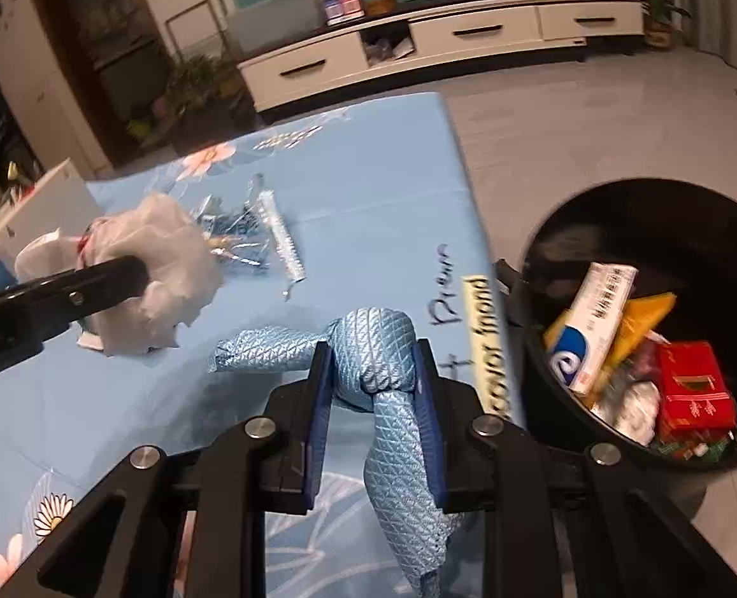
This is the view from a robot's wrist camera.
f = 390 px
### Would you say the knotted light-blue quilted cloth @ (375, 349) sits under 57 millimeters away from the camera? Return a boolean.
false

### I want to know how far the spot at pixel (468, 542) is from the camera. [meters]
0.143 meters

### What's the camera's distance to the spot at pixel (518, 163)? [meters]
1.037 meters

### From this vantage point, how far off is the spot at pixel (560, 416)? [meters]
0.169 meters

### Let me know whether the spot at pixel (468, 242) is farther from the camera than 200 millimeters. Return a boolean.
true

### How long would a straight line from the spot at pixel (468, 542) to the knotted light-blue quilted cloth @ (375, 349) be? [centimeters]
10.2 centimeters

